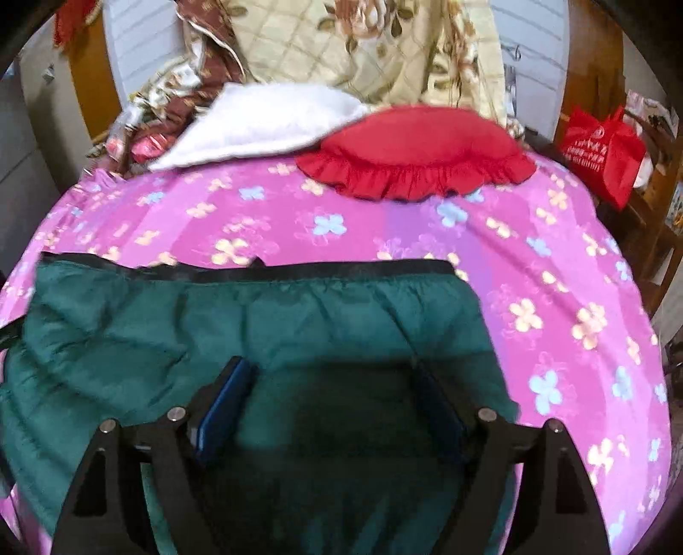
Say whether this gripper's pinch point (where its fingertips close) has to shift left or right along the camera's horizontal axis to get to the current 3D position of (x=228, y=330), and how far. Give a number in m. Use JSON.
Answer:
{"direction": "left", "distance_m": 0.054}

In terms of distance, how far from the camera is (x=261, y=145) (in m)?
0.389

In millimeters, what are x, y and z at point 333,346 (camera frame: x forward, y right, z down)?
(127, 2, 27)

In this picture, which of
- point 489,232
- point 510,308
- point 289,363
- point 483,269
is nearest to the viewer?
point 289,363

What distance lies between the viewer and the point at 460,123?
12.78 inches

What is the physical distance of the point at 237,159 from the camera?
1.392 ft

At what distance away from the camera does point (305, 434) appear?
99mm

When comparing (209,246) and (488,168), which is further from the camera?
(488,168)

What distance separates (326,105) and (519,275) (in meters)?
0.434

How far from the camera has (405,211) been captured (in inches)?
11.46

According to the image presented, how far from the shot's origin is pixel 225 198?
0.339 m

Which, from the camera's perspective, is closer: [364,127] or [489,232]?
[489,232]

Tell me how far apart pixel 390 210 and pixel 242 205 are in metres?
0.190

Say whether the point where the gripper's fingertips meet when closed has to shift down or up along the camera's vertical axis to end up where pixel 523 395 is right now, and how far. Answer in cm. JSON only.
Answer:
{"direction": "down", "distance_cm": 4.5}

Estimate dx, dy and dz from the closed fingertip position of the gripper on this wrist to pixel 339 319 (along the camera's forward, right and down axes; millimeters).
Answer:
(1, 4, -22)

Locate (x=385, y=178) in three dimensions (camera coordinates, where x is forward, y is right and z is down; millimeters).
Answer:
(296, 68, -139)

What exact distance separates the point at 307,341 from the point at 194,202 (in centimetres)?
33.2

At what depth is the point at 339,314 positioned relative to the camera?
13.1 cm

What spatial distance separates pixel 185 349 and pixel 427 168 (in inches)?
12.98

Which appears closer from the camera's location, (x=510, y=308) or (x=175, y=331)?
(x=175, y=331)

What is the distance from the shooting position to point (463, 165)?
316 millimetres

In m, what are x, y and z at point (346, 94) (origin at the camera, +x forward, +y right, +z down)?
(0.510, 0.041, -0.486)

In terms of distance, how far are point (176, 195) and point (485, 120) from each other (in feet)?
1.864

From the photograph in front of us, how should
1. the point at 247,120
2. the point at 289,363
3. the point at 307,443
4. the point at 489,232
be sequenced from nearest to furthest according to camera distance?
the point at 307,443 → the point at 289,363 → the point at 489,232 → the point at 247,120

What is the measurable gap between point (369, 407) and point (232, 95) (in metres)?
0.700

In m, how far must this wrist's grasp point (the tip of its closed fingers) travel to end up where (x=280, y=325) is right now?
0.032

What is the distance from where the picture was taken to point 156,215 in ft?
1.102
